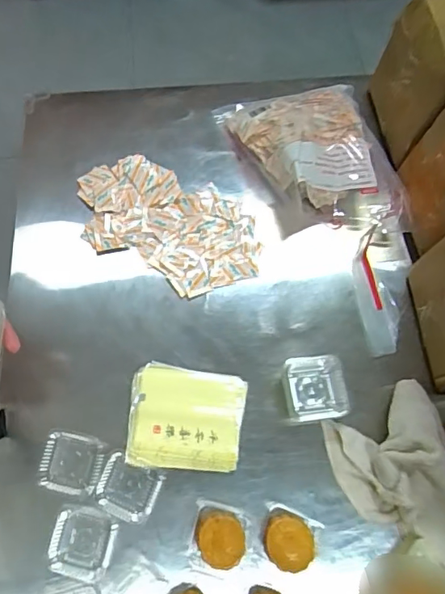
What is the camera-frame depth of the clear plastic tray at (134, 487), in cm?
54.7
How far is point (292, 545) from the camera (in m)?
0.504
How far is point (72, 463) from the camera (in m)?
0.555
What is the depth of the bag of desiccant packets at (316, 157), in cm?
67.8
